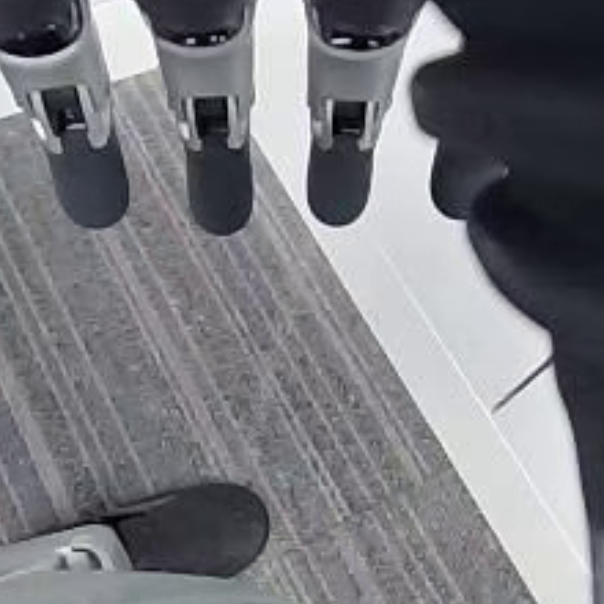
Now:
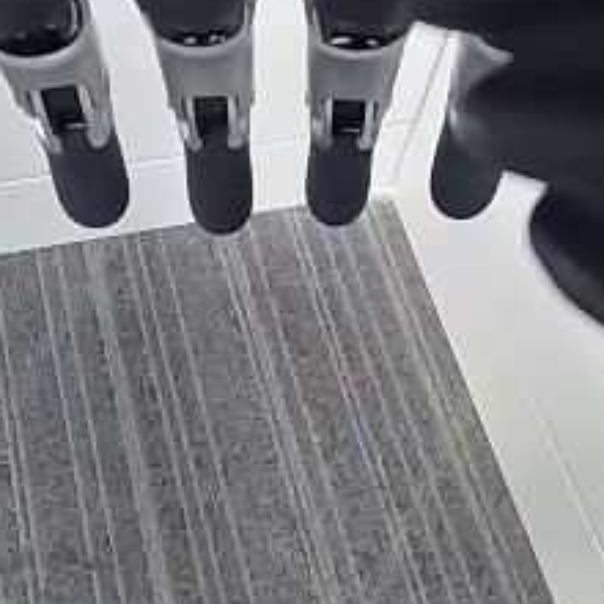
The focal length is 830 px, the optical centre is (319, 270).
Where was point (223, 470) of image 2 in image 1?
[87, 348]
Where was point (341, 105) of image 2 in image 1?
on the gripper
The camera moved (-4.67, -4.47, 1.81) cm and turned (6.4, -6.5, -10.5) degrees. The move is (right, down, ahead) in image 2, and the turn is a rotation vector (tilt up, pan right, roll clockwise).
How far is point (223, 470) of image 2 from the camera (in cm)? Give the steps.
Same point in image 1: (87, 348)
Lens distortion: small
With the camera's turn undone = (87, 348) rotated by (-6.4, 6.5, 10.5) degrees = (164, 404)
Disparity in y = 404 - 470 = -66 px
Pixels from centre = 404 - 270 = 134 px
Depth = (focal length · move down - pixels from centre · move ahead) / disparity = (830 · (-4.47) - 134 · 1.81) / (-66) = (-3710.1 - 242.54) / (-66) = -3952.64 / (-66) = 59.9 cm
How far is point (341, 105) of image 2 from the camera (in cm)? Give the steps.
Same point in image 1: it moves with the camera, so can't triangulate
Depth by eye ≈ 14.9 cm
